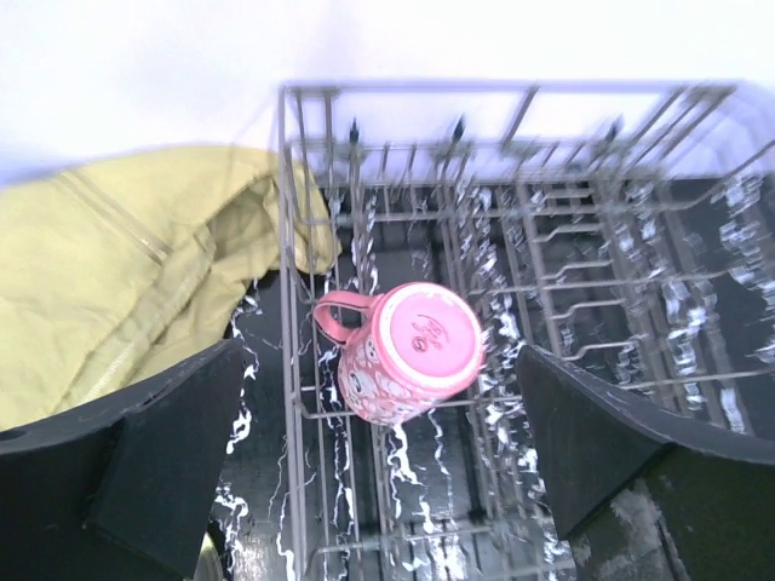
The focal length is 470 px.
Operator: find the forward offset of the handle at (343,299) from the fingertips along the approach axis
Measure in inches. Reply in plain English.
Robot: Depth-wise, along the approach, the handle at (343,299) lies in front of the fingers by 6.2in.
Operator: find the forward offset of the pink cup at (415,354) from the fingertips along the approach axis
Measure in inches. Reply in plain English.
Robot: Depth-wise, along the approach, the pink cup at (415,354) lies in front of the fingers by 3.9in.
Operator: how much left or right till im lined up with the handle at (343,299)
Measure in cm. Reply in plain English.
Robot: Laterally, the handle at (343,299) lies away from the gripper tips by 3.6cm left.
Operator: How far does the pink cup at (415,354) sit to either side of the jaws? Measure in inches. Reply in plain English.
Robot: The off-center distance of the pink cup at (415,354) from the gripper centerline is 0.8in right.
